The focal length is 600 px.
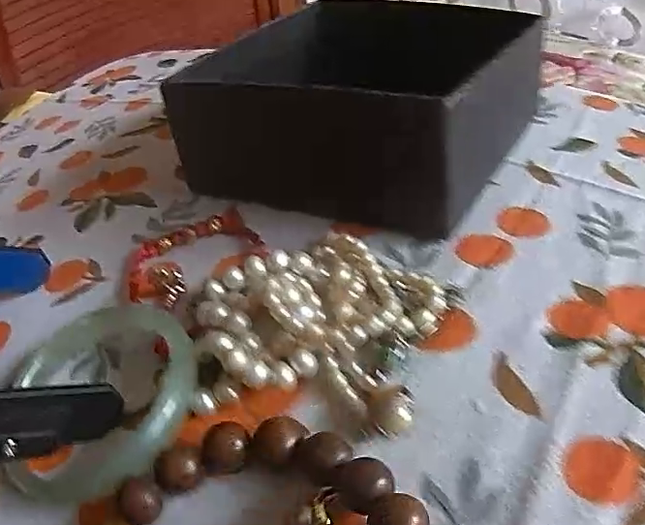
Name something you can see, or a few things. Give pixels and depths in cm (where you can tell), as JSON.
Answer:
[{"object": "wooden beads", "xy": [281, 441], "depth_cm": 14.5}, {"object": "small gold ring", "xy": [323, 516]}]

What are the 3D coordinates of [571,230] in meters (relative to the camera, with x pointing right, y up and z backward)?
(0.093, 0.015, -0.213)

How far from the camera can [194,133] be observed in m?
0.245

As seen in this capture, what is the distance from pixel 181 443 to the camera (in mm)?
147

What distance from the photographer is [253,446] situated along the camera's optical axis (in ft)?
0.490

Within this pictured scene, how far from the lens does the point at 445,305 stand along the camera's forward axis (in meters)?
0.174

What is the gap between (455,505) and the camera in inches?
5.22

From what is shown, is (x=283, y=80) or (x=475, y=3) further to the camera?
(x=475, y=3)

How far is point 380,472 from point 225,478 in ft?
0.148

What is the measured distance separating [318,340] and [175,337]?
44 mm

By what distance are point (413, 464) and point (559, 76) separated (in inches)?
43.09

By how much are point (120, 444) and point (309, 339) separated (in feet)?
0.194

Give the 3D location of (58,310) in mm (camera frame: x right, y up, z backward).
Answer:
(-105, -14, -222)

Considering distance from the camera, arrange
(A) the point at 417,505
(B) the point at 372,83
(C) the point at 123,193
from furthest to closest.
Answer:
(B) the point at 372,83
(C) the point at 123,193
(A) the point at 417,505

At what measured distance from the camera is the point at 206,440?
0.147 metres

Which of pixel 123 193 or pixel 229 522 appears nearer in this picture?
pixel 229 522

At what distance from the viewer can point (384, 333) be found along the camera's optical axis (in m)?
0.165

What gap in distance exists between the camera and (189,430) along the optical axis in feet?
0.538
